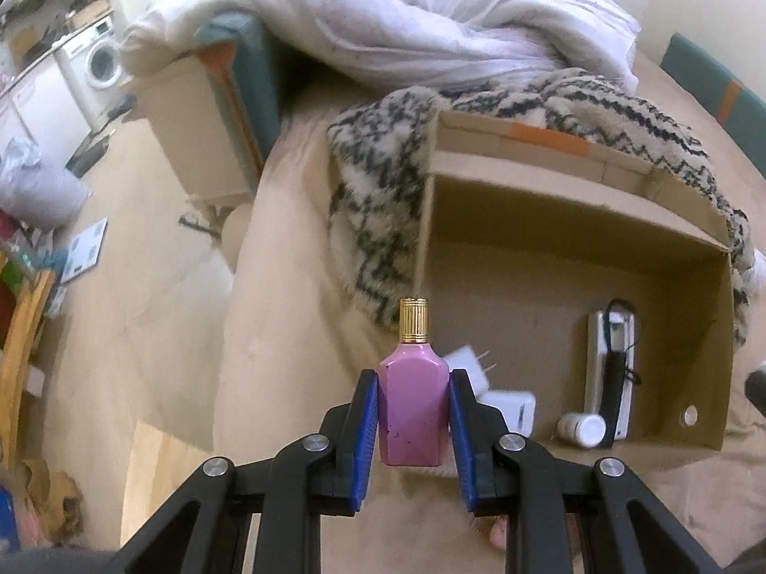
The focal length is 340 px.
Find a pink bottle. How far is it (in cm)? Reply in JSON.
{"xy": [415, 378], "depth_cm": 11.1}
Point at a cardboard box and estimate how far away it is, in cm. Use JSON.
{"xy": [541, 226], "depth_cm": 24.9}
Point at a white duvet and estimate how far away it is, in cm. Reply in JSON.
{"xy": [393, 17], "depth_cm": 35.6}
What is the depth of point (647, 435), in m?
0.261
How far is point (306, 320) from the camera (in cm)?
30.8
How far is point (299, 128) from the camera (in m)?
0.464
